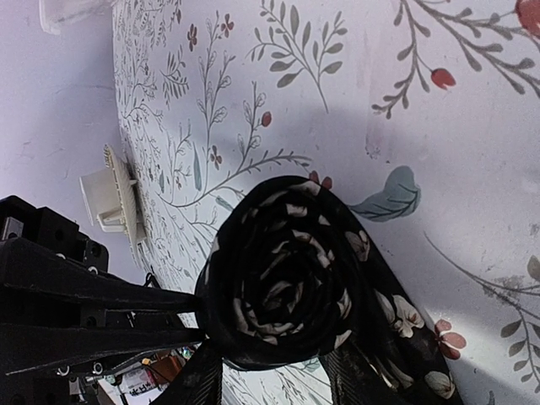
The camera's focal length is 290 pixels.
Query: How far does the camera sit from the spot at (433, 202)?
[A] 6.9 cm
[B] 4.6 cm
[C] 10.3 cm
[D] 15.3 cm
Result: A
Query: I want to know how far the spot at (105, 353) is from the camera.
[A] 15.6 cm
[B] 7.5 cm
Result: B
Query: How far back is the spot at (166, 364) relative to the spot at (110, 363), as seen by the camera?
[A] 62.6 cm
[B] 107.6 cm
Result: A
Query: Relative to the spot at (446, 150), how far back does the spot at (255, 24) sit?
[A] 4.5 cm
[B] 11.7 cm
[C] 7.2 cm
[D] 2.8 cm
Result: A
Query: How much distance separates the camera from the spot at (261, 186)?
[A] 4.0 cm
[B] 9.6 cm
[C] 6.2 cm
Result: B
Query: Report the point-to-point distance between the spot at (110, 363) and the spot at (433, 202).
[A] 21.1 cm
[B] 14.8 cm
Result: B
